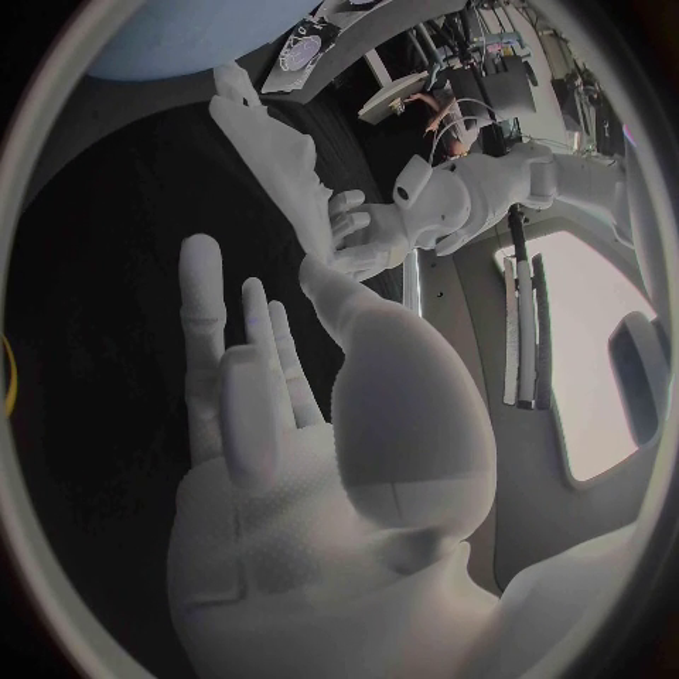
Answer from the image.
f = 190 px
Query: Looking at this photo, what's the depth of the surface at 287,235 in centimetres? Roughly is fine.
Result: 77
Query: Can you estimate how far the surface at 484,347 is from the surface at 427,317 in centimetres? Roughly is fine.
Result: 65
Query: Range to the surface at 459,307 in centimetres? Roughly is fine.
Result: 170
Query: How far does the surface at 389,180 sit from the surface at 324,132 in centimetres? Roughly is fine.
Result: 128
Query: Which of these two is further from the camera: the surface at 337,132, the surface at 324,132?
Result: surface at 337,132
